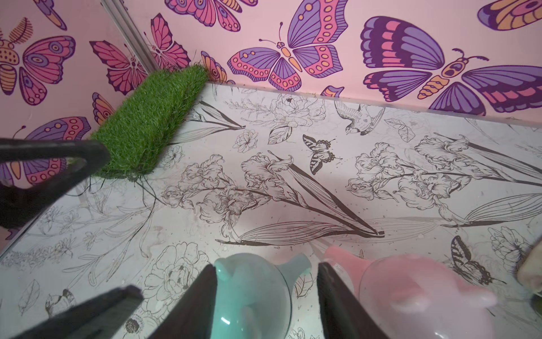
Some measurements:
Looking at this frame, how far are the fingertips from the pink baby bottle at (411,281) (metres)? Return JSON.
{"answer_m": 0.093}
